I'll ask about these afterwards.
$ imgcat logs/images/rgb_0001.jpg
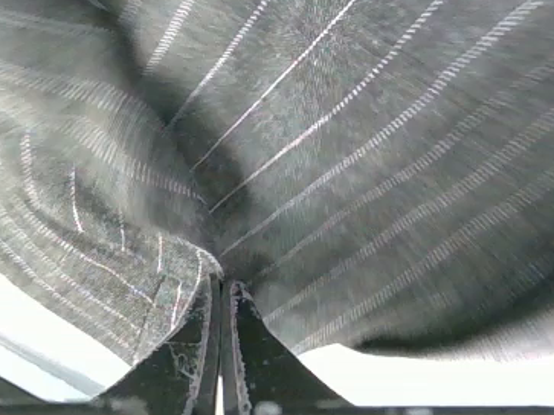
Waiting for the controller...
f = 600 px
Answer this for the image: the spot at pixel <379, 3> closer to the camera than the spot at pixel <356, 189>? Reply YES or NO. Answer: YES.
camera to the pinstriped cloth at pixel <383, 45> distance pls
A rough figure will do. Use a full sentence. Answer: Relative to the camera, the pinstriped cloth at pixel <383, 45> sits at a depth of 5 inches.
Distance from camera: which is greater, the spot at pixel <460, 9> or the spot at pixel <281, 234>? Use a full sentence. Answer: Looking at the spot at pixel <460, 9> and the spot at pixel <281, 234>, the one further back is the spot at pixel <281, 234>.
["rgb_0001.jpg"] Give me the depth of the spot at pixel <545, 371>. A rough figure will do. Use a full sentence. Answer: The camera sees the spot at pixel <545, 371> at a depth of 7 inches.
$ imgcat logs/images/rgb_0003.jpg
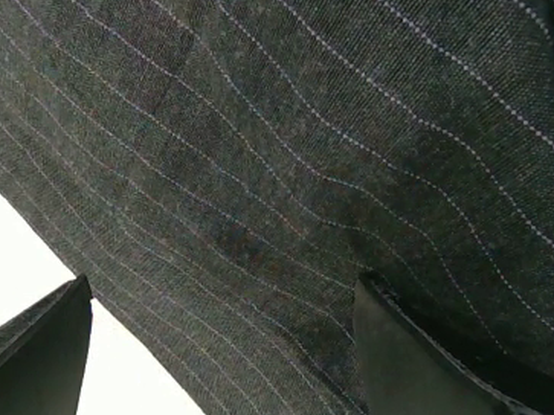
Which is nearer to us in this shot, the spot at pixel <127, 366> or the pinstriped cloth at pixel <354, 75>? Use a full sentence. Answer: The nearer to the camera, of the spot at pixel <127, 366> and the pinstriped cloth at pixel <354, 75>, is the pinstriped cloth at pixel <354, 75>.
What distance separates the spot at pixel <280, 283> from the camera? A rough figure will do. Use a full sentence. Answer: The spot at pixel <280, 283> lies at roughly 6 inches from the camera.
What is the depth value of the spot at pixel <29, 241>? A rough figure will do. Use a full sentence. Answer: From the viewpoint of this photo, the spot at pixel <29, 241> is 8 inches away.
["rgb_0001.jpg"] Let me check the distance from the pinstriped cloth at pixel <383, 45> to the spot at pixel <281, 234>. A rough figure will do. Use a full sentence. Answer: The pinstriped cloth at pixel <383, 45> and the spot at pixel <281, 234> are 2 inches apart.
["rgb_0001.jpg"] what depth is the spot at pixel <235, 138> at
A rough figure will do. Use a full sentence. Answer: The distance from the camera to the spot at pixel <235, 138> comes out to 6 inches.
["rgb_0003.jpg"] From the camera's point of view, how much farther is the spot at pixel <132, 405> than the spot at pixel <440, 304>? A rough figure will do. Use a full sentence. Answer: Measured from the camera, the spot at pixel <132, 405> sits behind the spot at pixel <440, 304> by 3 inches.
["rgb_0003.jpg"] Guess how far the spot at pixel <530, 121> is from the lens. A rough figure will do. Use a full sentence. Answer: The spot at pixel <530, 121> appears at a camera distance of 4 inches.
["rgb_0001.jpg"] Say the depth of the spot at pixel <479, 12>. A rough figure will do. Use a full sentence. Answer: Relative to the camera, the spot at pixel <479, 12> sits at a depth of 5 inches.
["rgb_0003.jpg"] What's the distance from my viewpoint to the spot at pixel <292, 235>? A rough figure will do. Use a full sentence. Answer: The picture puts the spot at pixel <292, 235> at a depth of 6 inches.
